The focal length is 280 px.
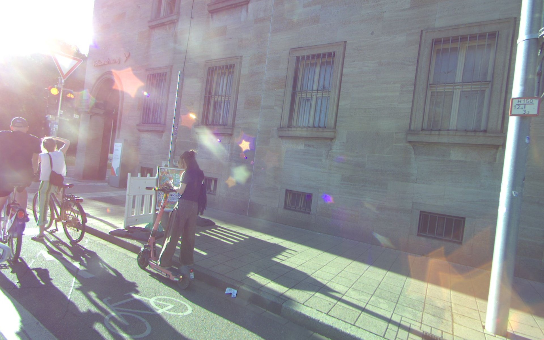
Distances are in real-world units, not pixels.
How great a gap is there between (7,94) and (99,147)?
2926cm

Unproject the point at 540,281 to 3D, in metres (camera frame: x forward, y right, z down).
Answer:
(4.98, 4.76, 1.77)

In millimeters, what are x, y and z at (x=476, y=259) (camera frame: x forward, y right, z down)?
(5488, 3987, 1556)

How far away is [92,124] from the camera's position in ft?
45.0

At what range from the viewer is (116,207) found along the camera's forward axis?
7949mm

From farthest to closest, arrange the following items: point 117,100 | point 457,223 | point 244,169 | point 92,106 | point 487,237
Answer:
point 117,100, point 92,106, point 244,169, point 457,223, point 487,237

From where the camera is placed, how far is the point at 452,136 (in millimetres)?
5724

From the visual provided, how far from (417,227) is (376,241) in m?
0.90

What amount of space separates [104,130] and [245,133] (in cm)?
982

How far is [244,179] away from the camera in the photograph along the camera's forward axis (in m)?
8.51

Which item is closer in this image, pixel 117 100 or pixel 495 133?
pixel 495 133

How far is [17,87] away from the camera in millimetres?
32168

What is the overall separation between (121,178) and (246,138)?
6.17 meters

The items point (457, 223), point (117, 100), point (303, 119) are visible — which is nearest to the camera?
point (457, 223)

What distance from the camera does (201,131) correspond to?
943 cm

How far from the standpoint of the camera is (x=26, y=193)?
13.8 feet

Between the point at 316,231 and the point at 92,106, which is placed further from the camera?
the point at 92,106

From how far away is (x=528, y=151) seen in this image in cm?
304

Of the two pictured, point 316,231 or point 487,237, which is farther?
point 316,231

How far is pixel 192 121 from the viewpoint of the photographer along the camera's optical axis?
32.2ft

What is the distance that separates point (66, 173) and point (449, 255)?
744 centimetres

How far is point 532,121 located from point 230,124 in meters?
7.25

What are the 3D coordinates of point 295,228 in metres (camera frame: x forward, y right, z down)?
(7.48, 0.61, 1.30)
